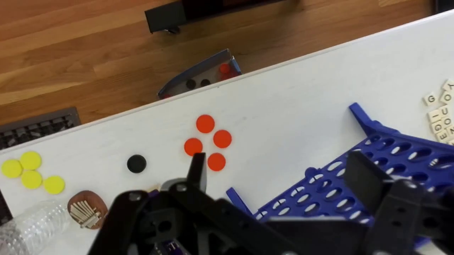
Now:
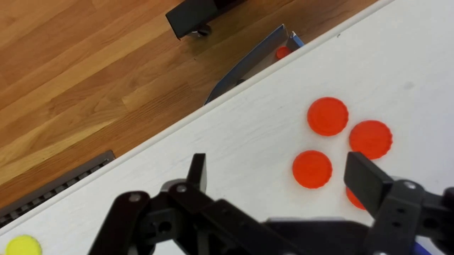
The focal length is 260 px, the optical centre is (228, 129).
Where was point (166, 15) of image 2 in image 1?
[145, 11]
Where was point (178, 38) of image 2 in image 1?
[151, 32]
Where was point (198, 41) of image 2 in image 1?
[168, 36]
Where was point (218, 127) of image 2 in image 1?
[152, 117]
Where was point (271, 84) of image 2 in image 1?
[182, 102]
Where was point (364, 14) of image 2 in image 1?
[232, 81]
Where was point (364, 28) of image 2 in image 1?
[229, 87]
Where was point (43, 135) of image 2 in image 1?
[13, 80]
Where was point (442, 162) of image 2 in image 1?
[251, 155]
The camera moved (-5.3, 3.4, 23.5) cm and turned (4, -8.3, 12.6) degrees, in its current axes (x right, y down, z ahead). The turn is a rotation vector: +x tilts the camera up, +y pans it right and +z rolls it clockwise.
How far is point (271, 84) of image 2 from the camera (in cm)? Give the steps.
Match in image 1: (182, 102)
Lens distortion: small
With the camera's turn undone = (182, 102) rotated by (-4, 8.3, -12.6) degrees = (217, 127)
Shift in x = 217 − 271 = -54 px
Pixels from centre = 217 − 228 = -11 px
Depth = (focal length × move right − pixels from centre × move ahead) ÷ shift = (260 × (-5.3) − (-11) × 23.5) ÷ (-54) = (-1378 − (-258.5)) ÷ (-54) = -1119.5 ÷ (-54) = 20.7 cm
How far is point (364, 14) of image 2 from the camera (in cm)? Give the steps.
Match in image 1: (232, 81)
Lens distortion: small
With the camera's turn undone = (232, 81) rotated by (-4, 8.3, -12.6) degrees = (261, 95)
Shift in x = 261 − 364 = -103 px
Pixels from centre = 261 − 228 = 33 px
Depth = (focal length × move right − pixels from centre × move ahead) ÷ shift = (260 × (-5.3) − 33 × 23.5) ÷ (-103) = (-1378 − 775.5) ÷ (-103) = -2153.5 ÷ (-103) = 20.9 cm
